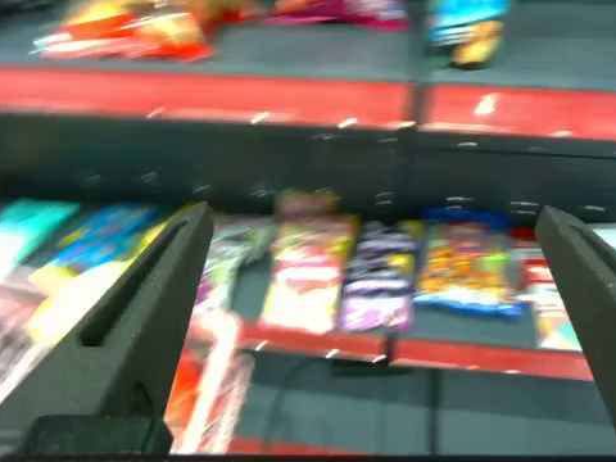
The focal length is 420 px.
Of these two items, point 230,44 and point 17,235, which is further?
point 17,235

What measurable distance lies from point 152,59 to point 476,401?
962 mm

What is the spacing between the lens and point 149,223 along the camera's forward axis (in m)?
0.901

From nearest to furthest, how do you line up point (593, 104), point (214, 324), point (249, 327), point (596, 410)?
point (593, 104) < point (214, 324) < point (249, 327) < point (596, 410)

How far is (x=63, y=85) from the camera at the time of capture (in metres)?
0.479

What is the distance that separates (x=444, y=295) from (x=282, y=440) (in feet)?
1.780

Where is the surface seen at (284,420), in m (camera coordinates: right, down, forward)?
(-0.054, 0.444, 0.976)

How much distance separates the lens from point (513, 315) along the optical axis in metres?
0.642

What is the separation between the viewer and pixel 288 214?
89.3 centimetres

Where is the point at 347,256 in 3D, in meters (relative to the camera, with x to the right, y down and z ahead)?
(0.075, 0.048, 0.779)

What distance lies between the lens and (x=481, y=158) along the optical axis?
752 mm

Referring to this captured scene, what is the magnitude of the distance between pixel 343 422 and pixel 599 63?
0.861 meters

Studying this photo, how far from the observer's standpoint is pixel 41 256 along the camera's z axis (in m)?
0.848

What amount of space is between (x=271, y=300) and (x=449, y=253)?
328 mm

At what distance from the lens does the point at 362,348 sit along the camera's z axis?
2.218 feet

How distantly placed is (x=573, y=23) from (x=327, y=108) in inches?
14.28

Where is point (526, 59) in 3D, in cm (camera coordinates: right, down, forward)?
(22.2, -17.4, 40.7)

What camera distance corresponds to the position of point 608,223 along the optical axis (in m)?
0.728

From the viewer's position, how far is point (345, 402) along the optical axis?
3.233 feet

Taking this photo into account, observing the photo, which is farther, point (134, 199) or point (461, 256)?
point (134, 199)

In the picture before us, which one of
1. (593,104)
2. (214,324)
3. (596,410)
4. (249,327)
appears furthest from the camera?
(596,410)

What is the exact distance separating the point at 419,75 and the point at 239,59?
189 mm

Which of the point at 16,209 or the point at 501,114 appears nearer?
the point at 501,114
